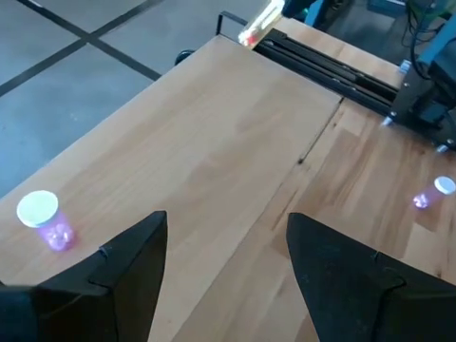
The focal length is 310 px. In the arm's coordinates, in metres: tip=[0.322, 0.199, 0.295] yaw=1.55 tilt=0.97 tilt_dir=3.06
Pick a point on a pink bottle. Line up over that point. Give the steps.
Pink bottle: at (42, 217)
Going straight down, the gripper lands at: (200, 316)
Offset right in the image ~ -0.114 m
Offset up in the image ~ 0.049 m
Image right, in the arm's axes = (cos(yaw), sin(yaw)) = (cos(1.55), sin(1.55)) = (0.021, 1.000)
Image up, in the arm's axes = (-sin(yaw), cos(yaw)) = (-1.000, 0.021)
Move = offset right * image right + offset up * image up = -0.114 * (0.021, 1.000) + 0.049 * (-1.000, 0.021) = (-0.051, -0.113) m
New position = tip + move = (0.322, 0.199) + (-0.051, -0.113) = (0.271, 0.086) m
Length of the move = sqrt((-0.051)**2 + (-0.113)**2) = 0.124 m
Already lined up (within 0.02 m)? 0.124 >= 0.02, so no
